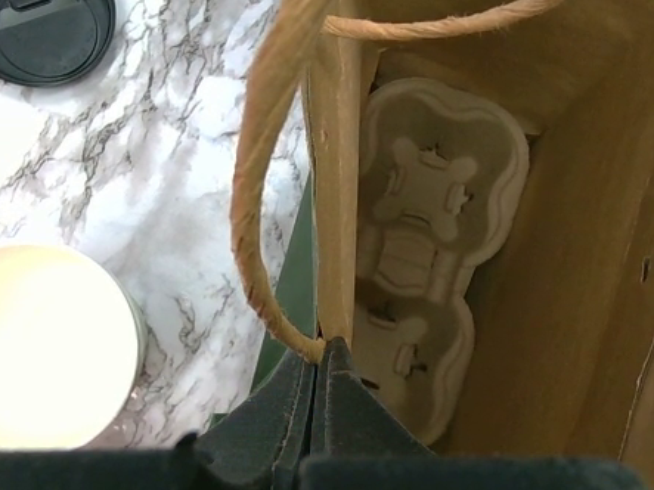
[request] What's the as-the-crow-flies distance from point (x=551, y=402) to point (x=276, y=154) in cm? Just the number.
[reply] 23.5
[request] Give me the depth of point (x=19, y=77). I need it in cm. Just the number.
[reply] 35.6
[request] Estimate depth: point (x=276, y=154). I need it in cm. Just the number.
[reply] 38.0
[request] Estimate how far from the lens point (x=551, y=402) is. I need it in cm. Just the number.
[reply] 21.3
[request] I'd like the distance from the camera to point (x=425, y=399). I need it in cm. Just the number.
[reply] 26.5
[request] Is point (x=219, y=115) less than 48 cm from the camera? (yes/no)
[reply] Yes
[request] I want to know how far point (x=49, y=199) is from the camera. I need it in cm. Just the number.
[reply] 35.5
